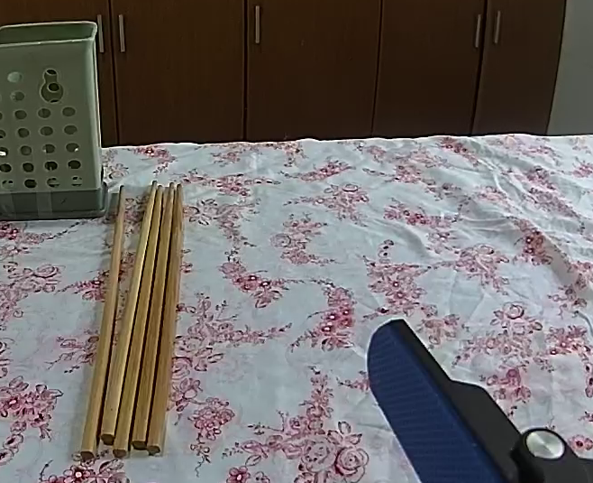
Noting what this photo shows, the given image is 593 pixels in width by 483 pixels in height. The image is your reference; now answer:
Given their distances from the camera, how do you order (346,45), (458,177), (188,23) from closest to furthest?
(458,177) → (188,23) → (346,45)

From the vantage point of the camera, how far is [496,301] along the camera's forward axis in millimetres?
364

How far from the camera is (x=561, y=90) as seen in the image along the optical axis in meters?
1.822

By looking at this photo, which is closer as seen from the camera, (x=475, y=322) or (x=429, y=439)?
(x=429, y=439)

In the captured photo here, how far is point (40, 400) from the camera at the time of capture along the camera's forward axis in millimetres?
254

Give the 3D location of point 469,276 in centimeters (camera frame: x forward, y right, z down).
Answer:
(38.6, 12.5, 2.7)

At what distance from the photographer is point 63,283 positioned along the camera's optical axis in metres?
0.337

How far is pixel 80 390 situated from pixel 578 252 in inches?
15.08

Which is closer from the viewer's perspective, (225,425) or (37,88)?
(225,425)

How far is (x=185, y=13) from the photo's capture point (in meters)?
1.399

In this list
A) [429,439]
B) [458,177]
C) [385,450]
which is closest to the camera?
[429,439]

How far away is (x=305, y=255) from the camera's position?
39.9cm

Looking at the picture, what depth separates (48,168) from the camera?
15.00 inches

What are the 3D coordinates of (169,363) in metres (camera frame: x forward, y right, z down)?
(0.288, -0.065, 0.066)

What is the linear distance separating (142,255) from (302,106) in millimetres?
1341

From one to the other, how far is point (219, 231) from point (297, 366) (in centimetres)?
14.7

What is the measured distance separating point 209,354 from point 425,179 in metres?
0.302

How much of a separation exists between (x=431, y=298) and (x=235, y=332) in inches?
5.20

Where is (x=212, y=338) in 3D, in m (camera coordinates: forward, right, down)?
(0.314, -0.046, 0.055)

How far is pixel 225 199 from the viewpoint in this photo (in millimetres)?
454

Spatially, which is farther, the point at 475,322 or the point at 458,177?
the point at 458,177

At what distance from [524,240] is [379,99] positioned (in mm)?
1336

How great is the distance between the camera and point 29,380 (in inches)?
10.38
